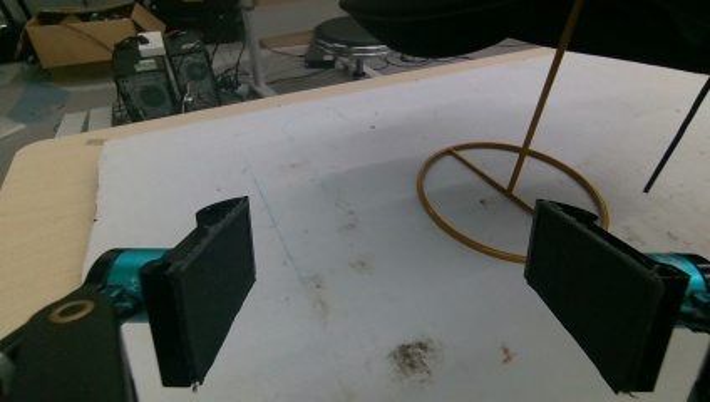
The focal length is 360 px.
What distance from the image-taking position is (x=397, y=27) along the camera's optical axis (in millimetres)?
260

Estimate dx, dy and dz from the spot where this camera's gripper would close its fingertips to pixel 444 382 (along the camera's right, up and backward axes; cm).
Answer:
(4.0, -9.4, -8.8)

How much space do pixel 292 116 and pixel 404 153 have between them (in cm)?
14.7

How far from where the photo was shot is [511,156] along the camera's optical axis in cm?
37.1

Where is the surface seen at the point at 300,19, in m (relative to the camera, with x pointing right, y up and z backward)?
(-0.262, 0.873, -1.737)

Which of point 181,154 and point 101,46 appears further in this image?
point 101,46

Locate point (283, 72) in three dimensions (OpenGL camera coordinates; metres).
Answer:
(-0.408, 0.734, -2.074)

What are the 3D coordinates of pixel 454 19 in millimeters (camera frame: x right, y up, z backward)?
(68, 125, -249)

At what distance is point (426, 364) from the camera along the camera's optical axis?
0.687 ft

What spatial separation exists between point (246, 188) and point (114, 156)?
0.155 metres

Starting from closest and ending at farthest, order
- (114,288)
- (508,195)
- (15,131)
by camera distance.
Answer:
(114,288)
(508,195)
(15,131)

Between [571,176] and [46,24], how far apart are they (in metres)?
2.678

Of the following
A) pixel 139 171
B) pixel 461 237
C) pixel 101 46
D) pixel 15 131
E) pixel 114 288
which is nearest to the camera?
pixel 114 288

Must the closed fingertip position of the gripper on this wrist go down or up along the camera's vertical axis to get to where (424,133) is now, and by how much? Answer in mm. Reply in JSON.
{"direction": "up", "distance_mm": 83}

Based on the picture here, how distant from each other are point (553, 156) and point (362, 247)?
0.769ft

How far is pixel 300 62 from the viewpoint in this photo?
2.198 m

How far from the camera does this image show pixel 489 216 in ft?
0.991

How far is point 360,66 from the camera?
4.316ft

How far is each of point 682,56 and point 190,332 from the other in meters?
0.303

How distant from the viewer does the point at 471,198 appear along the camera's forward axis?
12.62 inches

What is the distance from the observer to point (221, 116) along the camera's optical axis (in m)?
0.444

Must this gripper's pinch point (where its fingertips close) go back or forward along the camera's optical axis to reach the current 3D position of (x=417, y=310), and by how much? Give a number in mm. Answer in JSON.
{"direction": "forward", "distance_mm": 123}

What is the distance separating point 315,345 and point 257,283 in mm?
63

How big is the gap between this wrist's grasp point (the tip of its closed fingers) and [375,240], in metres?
0.170

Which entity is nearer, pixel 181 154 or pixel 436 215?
pixel 436 215

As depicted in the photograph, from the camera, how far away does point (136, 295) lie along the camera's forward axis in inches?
2.89

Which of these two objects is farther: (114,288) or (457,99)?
(457,99)
